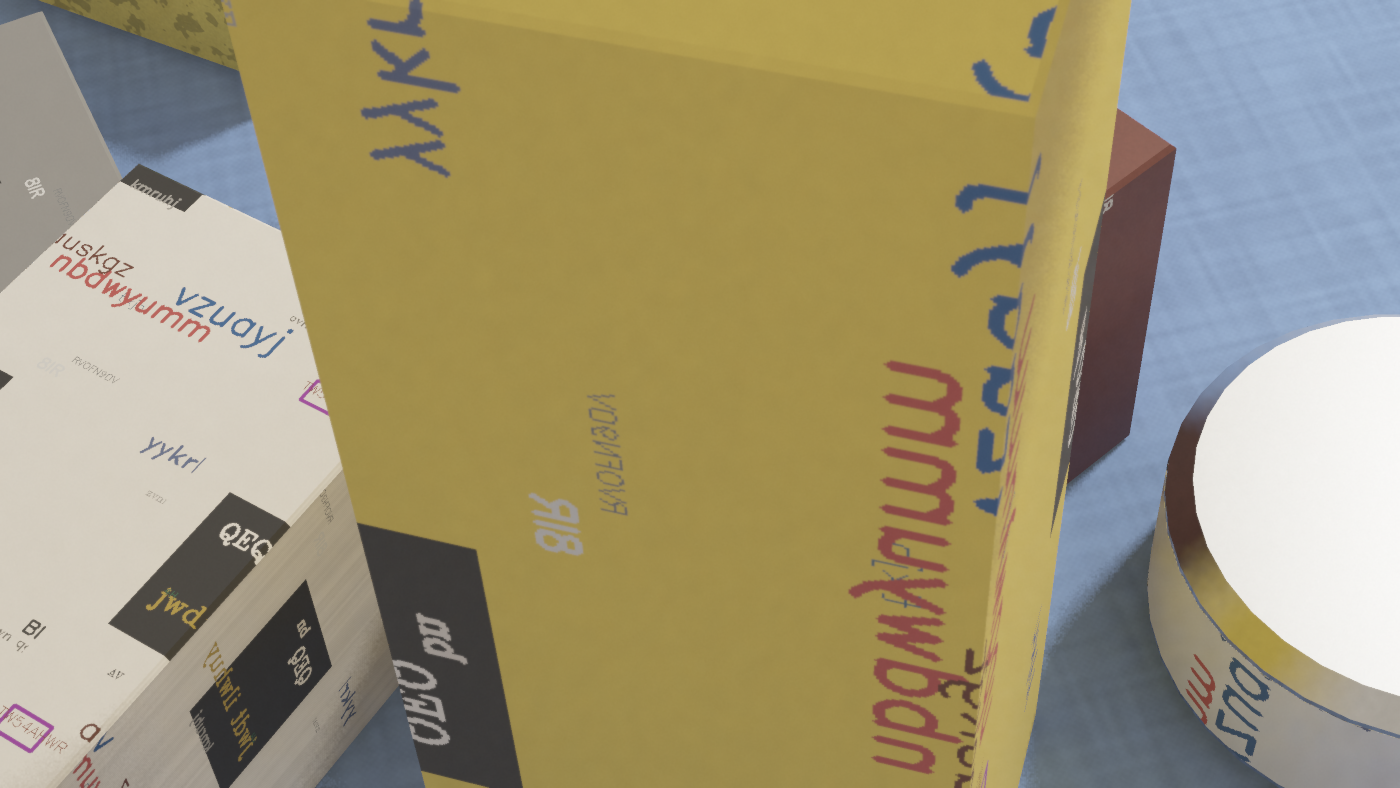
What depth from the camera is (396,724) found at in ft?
1.30

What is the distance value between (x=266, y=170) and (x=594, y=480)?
0.05 m

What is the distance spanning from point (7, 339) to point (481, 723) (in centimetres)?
12.3

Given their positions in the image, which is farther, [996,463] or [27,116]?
[27,116]

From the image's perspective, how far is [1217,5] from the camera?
1.639ft

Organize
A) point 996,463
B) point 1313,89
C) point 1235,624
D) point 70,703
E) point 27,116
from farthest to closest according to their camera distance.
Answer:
point 1313,89 > point 27,116 > point 1235,624 > point 70,703 > point 996,463

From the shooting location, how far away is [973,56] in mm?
192

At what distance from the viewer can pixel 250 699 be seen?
35.6 cm

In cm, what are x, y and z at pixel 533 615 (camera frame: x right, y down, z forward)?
(-1.9, 2.5, 27.0)

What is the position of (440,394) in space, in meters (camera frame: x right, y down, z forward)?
(-0.027, 0.000, 0.242)

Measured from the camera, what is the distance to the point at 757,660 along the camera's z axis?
0.26m

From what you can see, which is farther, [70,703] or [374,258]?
[70,703]

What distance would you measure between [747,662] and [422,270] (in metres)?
0.07

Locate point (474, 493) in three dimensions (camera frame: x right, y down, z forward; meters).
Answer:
(-0.024, 0.011, 0.254)

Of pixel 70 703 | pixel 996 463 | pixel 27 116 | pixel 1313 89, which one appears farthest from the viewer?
pixel 1313 89

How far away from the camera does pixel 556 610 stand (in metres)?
0.27

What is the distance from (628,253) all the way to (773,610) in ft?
0.18

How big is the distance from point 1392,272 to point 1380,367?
2.58 inches

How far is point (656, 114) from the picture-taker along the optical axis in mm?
201

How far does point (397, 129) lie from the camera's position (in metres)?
0.21

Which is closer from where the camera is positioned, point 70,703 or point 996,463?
point 996,463

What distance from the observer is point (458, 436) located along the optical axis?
24.7cm
